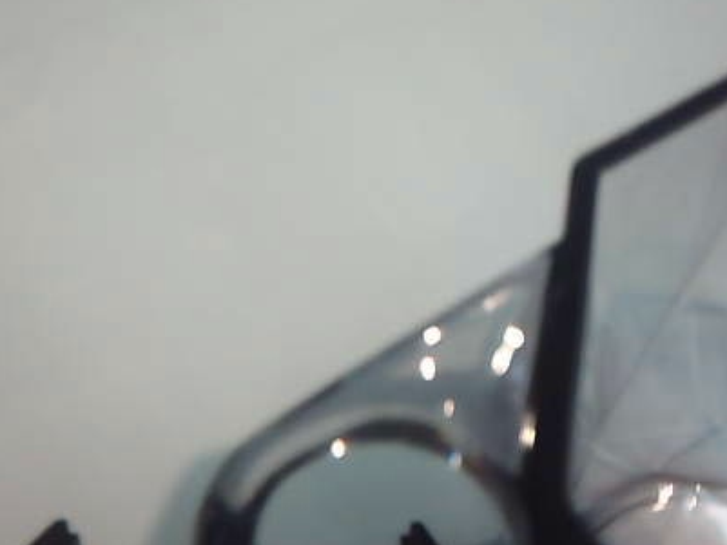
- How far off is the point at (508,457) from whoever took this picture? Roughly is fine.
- 16cm
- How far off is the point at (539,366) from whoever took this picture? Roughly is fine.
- 17cm
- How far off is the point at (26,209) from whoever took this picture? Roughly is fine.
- 21cm
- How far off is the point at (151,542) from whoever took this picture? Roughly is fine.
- 16cm
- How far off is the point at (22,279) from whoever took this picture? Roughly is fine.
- 19cm
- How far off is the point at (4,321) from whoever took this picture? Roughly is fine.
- 19cm
